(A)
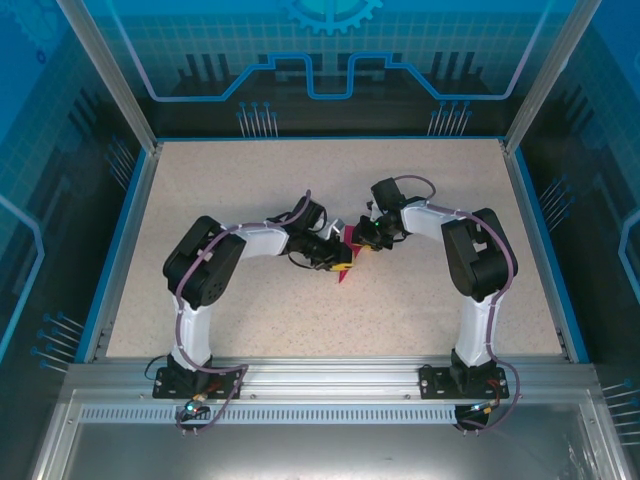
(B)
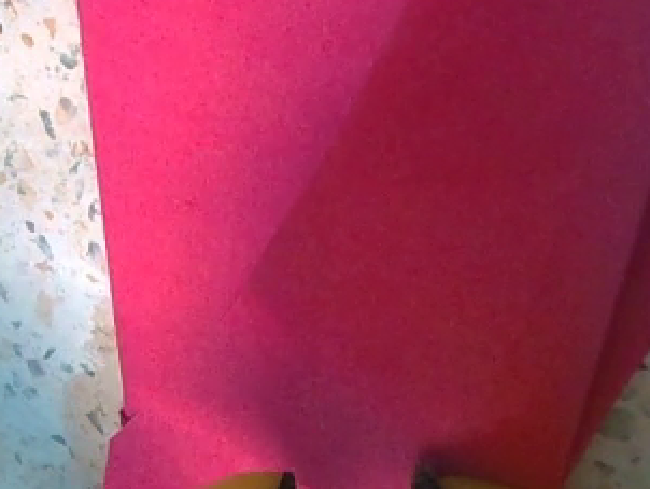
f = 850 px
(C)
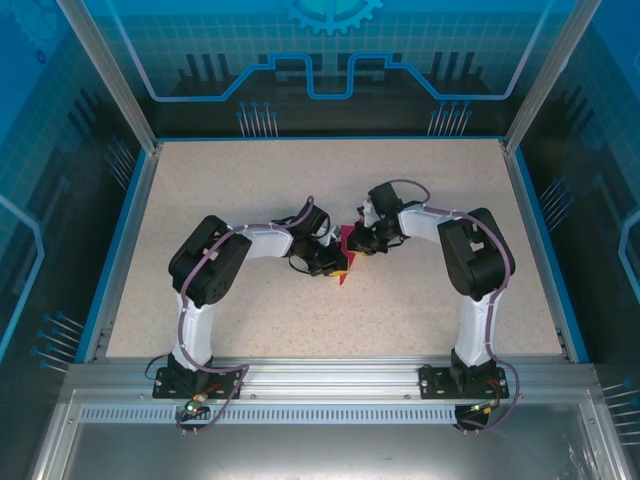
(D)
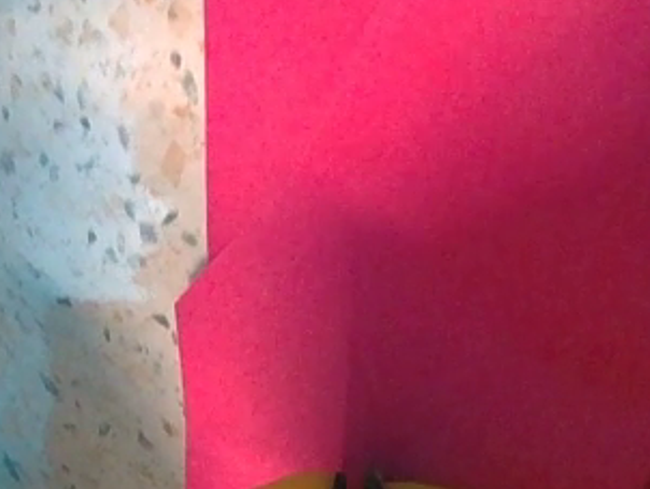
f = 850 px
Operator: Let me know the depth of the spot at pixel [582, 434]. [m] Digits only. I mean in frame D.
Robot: 0.075
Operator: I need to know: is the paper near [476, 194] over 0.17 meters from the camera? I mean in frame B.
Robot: no
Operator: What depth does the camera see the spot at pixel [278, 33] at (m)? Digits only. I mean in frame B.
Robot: 0.080
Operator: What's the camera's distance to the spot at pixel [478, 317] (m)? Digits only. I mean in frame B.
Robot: 0.078
